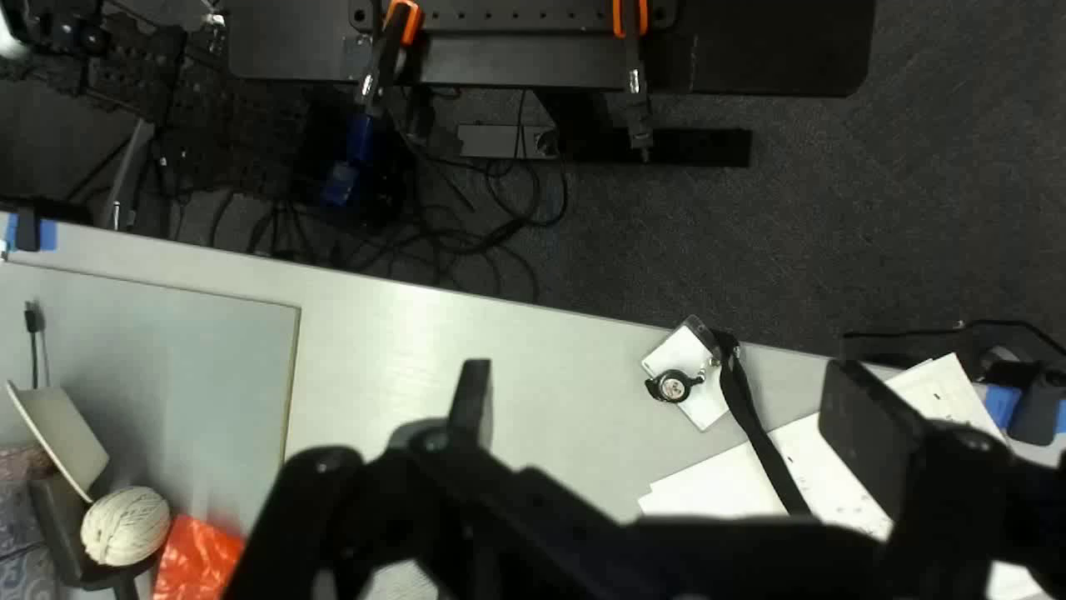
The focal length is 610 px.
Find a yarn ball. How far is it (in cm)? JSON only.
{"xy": [127, 517], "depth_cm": 64.3}
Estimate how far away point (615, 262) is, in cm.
133.5
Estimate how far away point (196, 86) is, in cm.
102.6
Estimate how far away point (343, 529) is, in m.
0.094
